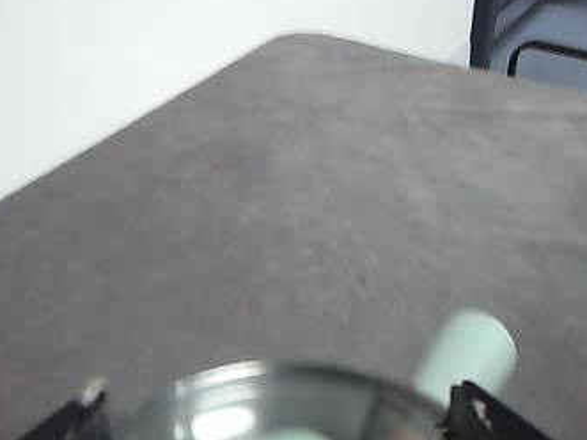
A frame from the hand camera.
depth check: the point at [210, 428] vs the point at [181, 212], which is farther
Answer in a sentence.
That's the point at [181, 212].
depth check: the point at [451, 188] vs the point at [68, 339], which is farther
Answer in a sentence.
That's the point at [451, 188].
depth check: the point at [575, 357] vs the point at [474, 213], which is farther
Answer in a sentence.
That's the point at [474, 213].
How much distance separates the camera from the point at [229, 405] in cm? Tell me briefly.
Around 28.3 centimeters.
